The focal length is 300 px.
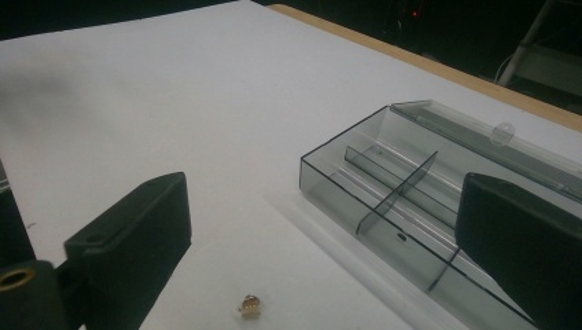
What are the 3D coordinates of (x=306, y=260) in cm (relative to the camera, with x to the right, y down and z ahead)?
(1.2, 6.8, 21.2)

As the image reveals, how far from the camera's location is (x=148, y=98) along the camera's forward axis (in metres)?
0.36

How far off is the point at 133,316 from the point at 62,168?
0.27m

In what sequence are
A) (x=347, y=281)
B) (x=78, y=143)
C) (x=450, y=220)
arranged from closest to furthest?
1. (x=347, y=281)
2. (x=450, y=220)
3. (x=78, y=143)

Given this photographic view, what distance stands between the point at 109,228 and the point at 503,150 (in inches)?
14.38

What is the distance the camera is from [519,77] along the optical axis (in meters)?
1.42

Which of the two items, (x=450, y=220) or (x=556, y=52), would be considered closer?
(x=450, y=220)

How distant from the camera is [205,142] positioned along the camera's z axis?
303mm

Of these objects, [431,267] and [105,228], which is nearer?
[105,228]

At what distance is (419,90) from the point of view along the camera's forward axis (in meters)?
0.41

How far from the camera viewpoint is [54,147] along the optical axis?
285mm

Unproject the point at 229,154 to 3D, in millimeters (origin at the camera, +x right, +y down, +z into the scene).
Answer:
(-59, -10, 291)

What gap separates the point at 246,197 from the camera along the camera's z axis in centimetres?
25.2

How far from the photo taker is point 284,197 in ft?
0.83

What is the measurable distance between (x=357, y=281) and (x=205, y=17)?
23.08 inches

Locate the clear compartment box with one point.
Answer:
[412, 200]

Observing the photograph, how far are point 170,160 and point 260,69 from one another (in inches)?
8.47

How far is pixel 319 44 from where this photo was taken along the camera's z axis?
51.9 centimetres
